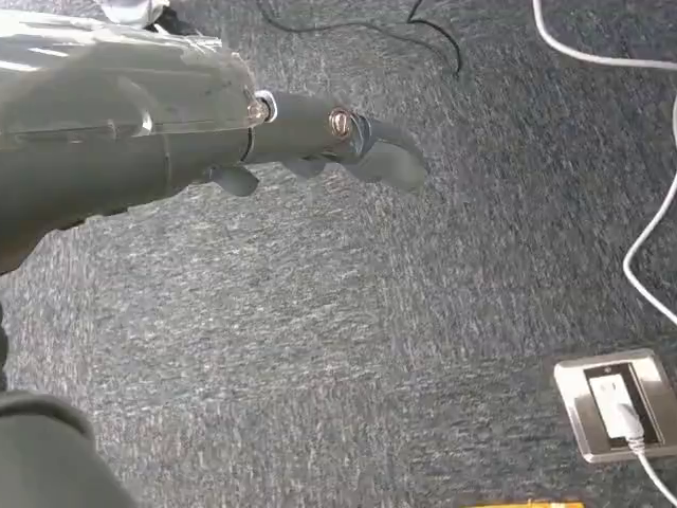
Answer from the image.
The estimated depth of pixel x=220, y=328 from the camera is 26.2 inches.
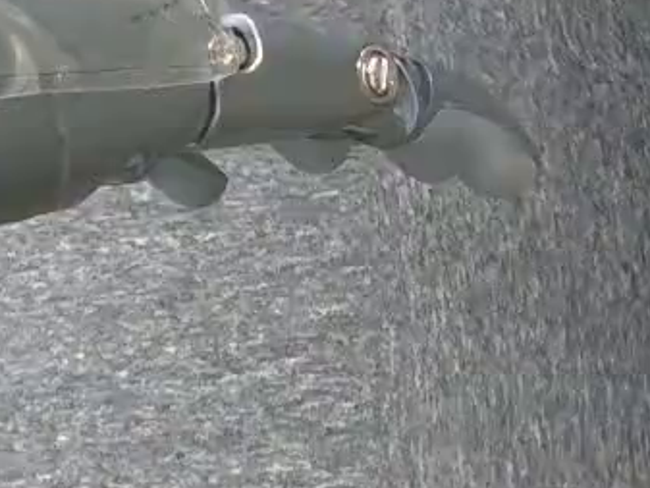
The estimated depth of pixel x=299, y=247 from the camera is 27.0 inches.
